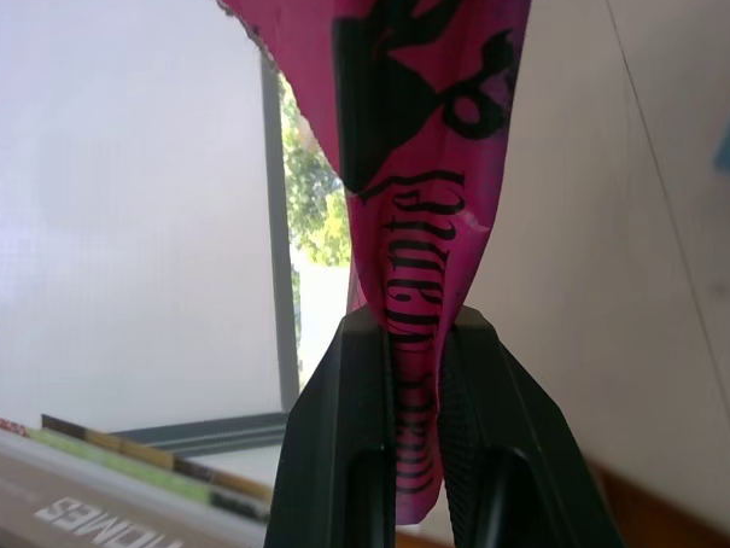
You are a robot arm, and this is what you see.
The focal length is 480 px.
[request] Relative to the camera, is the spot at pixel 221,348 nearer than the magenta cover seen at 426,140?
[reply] no
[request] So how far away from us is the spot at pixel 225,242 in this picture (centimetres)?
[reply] 75.7
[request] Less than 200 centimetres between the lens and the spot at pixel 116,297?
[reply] yes
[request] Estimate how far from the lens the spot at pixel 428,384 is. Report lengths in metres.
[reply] 0.079
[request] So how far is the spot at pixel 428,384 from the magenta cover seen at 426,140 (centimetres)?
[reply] 4.1
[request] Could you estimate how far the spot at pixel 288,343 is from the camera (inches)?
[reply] 30.8
